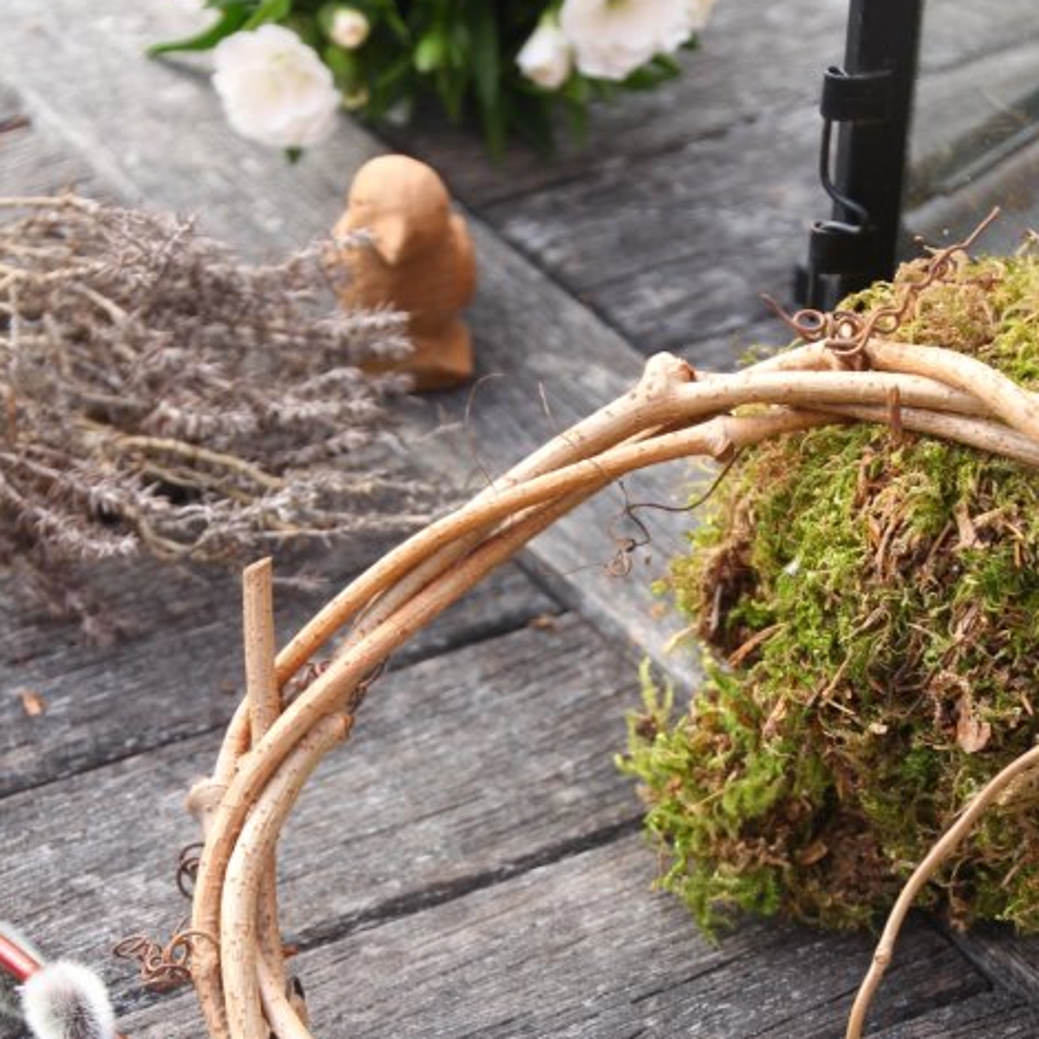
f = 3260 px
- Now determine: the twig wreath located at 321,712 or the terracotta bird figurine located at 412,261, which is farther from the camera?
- The terracotta bird figurine, it's more distant.
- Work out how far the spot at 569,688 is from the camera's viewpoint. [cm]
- 86.1 centimeters or so.
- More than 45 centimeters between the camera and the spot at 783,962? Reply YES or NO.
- YES
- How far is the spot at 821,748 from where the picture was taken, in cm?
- About 75.6 centimeters.
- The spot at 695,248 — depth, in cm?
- Depth: 103.3 centimeters.
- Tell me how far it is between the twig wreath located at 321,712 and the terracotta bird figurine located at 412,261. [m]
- Looks like 0.253 meters.
